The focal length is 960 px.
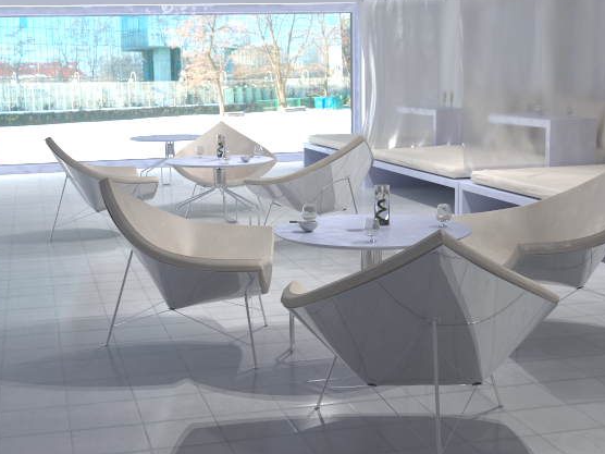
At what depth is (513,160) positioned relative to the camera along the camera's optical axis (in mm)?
7752

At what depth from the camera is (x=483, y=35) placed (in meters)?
7.47

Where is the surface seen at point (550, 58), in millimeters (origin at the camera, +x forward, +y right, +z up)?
(7649, 1923, 1314)

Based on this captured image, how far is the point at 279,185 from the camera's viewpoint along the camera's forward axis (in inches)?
254

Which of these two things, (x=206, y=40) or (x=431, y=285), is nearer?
(x=431, y=285)

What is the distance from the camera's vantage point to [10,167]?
1159 centimetres

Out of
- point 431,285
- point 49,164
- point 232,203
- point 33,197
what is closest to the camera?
point 431,285

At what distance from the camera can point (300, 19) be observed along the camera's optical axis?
1398 cm

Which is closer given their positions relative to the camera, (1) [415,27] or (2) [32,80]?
(1) [415,27]

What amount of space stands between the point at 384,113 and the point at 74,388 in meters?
6.47

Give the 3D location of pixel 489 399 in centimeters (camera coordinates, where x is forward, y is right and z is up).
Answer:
(358, 68, -63)

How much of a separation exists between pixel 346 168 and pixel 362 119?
630 cm

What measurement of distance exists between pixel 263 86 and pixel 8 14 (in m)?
4.00

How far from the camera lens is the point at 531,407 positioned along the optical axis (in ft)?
11.4

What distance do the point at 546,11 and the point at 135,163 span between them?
6019mm

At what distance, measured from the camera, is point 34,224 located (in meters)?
7.73

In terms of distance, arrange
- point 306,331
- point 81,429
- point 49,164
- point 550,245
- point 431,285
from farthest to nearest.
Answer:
1. point 49,164
2. point 306,331
3. point 550,245
4. point 81,429
5. point 431,285

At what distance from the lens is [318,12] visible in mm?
12379

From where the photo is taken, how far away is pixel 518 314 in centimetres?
293

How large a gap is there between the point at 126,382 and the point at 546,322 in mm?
2028

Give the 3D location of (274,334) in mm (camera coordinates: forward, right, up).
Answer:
(4450, -130, -497)

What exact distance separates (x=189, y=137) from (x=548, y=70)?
145 inches

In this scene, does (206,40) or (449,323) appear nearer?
(449,323)
